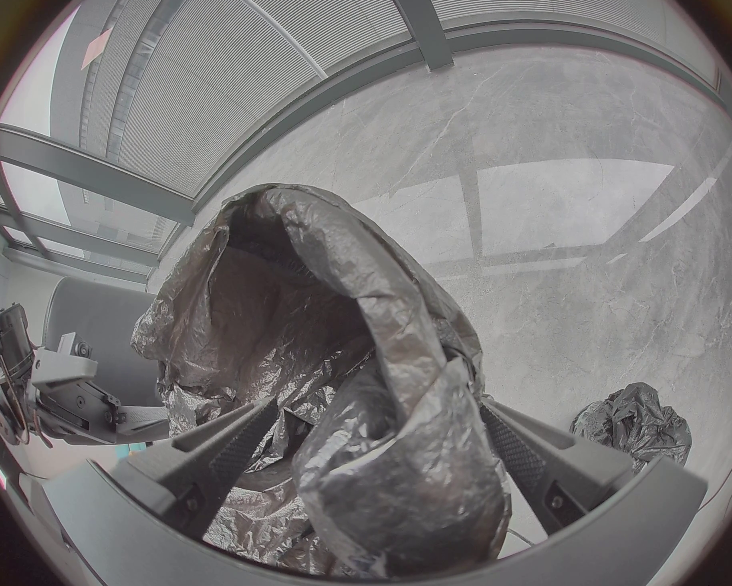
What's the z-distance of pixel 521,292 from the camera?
roughly 8.7 inches
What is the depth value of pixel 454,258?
roughly 10.6 inches
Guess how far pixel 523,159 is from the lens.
roughly 9.1 inches
